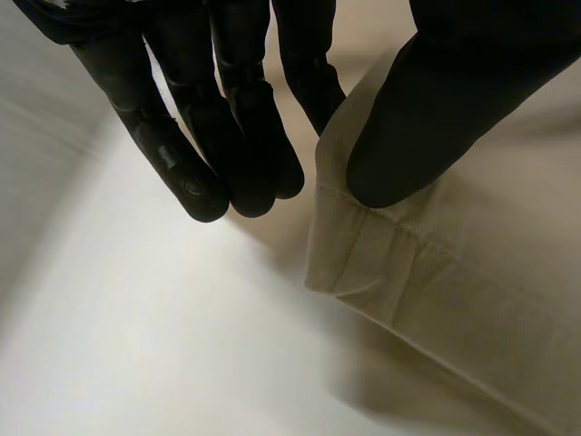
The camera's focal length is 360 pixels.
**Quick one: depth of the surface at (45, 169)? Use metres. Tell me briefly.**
In camera coordinates, the surface at (45, 169) has a depth of 0.57 m.

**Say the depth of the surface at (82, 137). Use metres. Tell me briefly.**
The surface at (82, 137) sits 0.59 m from the camera.

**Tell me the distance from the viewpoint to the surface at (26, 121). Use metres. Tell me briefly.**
In camera coordinates, the surface at (26, 121) has a depth of 0.54 m.

